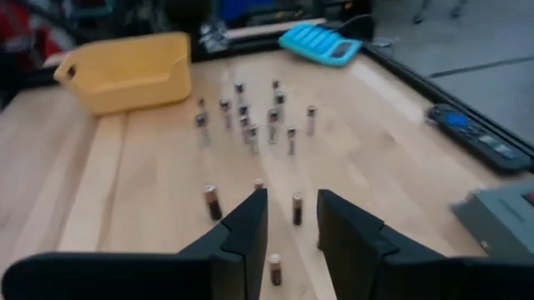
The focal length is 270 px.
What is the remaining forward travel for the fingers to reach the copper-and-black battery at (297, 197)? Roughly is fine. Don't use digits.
Thirteen centimetres.
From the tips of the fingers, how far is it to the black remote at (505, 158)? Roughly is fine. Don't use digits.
Thirty-three centimetres.
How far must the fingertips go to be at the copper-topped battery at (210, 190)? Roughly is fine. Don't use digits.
Seventeen centimetres.
